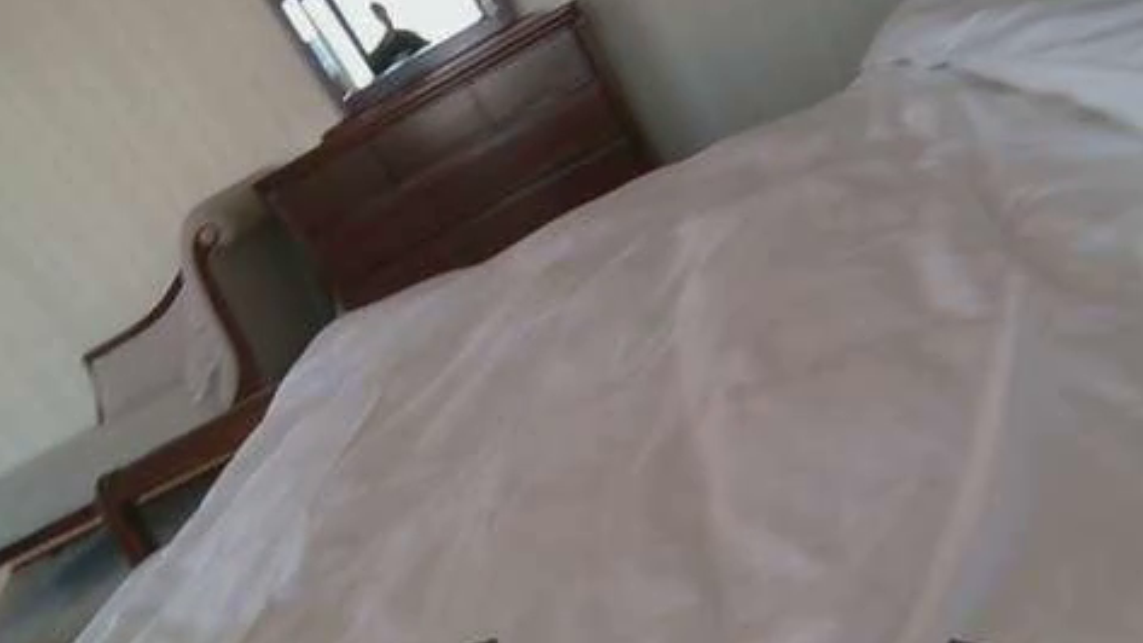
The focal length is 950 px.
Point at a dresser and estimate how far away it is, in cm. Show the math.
Pixel: (441, 175)
Edges: (306, 247), (613, 78)
Apparent size = √((613 - 306)² + (247 - 78)²) = 350 px
True size ≈ 109.1 cm
Distance from the camera = focal length × true size / apparent size = 950 × 109.1 / 350 = 296.1 cm
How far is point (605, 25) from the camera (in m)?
3.138
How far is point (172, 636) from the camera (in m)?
0.823
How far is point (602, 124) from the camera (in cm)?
284.7
